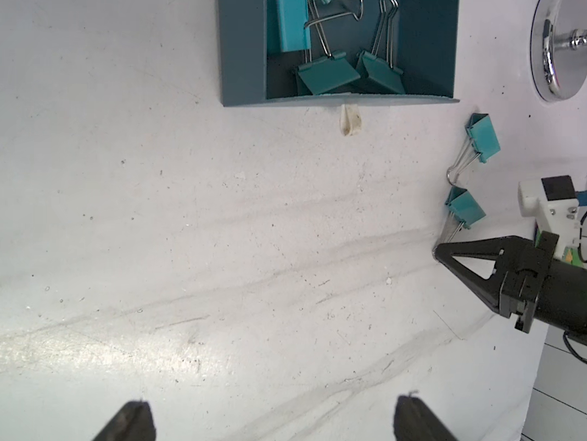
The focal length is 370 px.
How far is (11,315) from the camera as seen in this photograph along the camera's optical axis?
0.196 meters

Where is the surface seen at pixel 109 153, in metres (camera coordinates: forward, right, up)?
(0.214, -0.112, 0.038)

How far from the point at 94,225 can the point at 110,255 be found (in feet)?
0.068

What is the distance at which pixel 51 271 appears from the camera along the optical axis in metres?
0.205

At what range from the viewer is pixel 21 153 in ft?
0.610

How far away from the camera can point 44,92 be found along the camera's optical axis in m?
0.188

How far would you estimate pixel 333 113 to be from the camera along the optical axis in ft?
1.047

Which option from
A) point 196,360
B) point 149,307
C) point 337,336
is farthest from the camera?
point 337,336

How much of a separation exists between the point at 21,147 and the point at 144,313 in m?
0.120

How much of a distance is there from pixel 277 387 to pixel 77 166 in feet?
0.770

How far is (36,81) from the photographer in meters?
0.185

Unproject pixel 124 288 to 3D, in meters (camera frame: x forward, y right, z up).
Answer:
(0.232, -0.109, -0.041)

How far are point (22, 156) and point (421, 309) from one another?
0.415m

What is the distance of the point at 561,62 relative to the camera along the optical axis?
1.740 ft

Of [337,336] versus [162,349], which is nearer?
[162,349]

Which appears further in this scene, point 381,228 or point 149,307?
point 381,228

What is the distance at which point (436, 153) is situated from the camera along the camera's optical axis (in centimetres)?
41.8

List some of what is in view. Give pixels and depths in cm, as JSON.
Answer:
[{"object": "pulled-out bottom drawer", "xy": [239, 15], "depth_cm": 21.7}]
